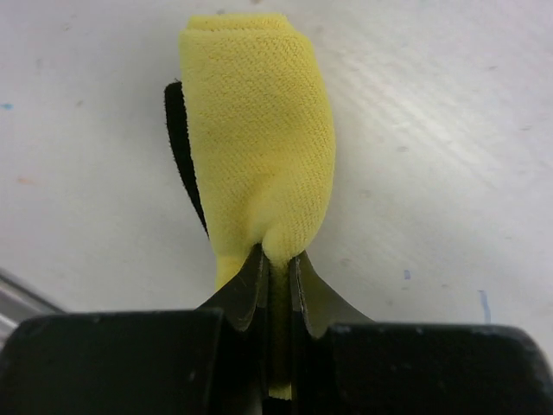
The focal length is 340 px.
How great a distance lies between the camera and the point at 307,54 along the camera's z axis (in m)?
0.117

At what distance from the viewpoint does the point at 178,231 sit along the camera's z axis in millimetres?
170

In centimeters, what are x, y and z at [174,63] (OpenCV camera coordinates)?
(-4.8, -6.5, 14.8)

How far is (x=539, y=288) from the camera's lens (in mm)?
163

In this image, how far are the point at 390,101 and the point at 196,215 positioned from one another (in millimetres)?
104

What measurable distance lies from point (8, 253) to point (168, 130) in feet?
0.388

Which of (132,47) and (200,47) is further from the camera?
(132,47)

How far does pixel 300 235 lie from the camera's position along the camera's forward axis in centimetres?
12.2

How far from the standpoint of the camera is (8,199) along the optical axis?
17.3cm

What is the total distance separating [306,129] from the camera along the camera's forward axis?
120 millimetres

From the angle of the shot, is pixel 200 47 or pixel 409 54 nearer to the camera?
pixel 200 47

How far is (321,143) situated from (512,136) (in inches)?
3.48

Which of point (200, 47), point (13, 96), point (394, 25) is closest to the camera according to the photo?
point (200, 47)

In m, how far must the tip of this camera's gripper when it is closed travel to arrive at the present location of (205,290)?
0.055

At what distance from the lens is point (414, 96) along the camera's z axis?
0.144m

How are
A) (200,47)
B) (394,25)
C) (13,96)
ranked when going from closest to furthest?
(200,47)
(394,25)
(13,96)

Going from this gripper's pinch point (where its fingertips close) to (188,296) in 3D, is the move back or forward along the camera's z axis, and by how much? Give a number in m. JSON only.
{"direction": "forward", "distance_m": 0.032}

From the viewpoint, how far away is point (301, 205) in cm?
12.1

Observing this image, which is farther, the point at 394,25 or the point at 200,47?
the point at 394,25

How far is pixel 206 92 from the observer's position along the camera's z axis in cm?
11.8

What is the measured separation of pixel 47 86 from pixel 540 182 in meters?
0.228

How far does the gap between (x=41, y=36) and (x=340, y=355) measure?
187 mm

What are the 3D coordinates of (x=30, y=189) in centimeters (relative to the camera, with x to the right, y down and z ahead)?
(-12.9, -1.2, 17.1)

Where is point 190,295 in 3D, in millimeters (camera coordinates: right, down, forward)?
(-49, 44, 180)

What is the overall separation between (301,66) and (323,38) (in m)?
0.035

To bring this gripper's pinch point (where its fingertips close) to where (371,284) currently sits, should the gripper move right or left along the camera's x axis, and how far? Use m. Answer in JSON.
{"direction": "right", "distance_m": 0.045}

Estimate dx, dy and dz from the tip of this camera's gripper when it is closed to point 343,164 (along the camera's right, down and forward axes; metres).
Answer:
(0.029, -0.040, 0.005)
